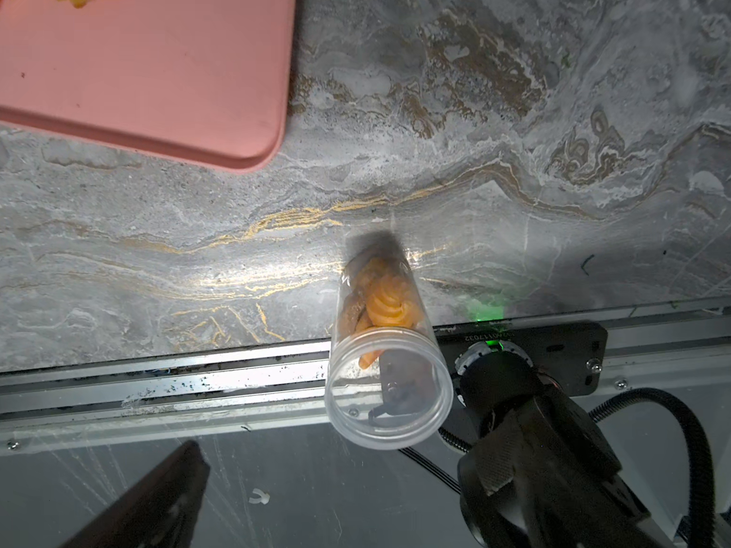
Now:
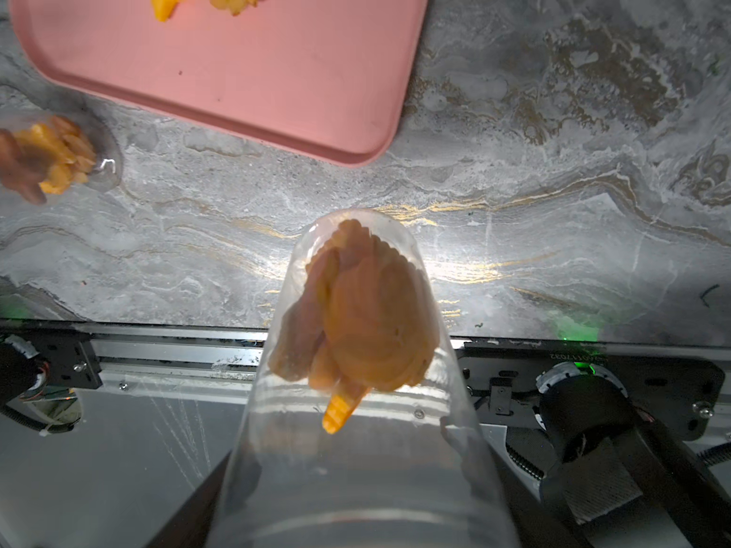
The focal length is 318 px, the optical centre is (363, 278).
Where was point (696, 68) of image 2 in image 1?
[552, 61]
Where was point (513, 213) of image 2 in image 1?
[414, 207]
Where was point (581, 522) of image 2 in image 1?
[490, 493]
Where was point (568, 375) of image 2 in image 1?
[481, 355]
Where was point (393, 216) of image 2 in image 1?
[297, 219]
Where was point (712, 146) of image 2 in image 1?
[573, 131]
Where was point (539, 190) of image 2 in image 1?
[434, 182]
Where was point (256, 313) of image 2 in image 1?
[164, 338]
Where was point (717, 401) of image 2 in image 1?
[605, 356]
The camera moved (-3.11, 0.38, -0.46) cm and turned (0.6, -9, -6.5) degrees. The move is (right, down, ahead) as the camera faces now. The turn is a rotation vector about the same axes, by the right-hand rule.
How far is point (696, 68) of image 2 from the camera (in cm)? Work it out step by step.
Match in image 1: (552, 61)
Lens distortion: small, but non-square pixels can throw off triangulation
Estimated depth ≈ 19.0 cm
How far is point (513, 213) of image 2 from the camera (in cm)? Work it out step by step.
Match in image 1: (414, 207)
Lens distortion: small
With the camera's turn undone = (414, 207) rotated by (-0.6, 9, 6.5) degrees = (475, 217)
Disparity in x = 475 − 513 = -38 px
Pixels from centre = 475 − 363 = 112 px
Depth = (focal length × move right − pixels from centre × move ahead) / disparity = (318 × (-3.11) − 112 × (-0.46)) / (-38) = (-988.98 − (-51.52)) / (-38) = -937.46 / (-38) = 24.7 cm
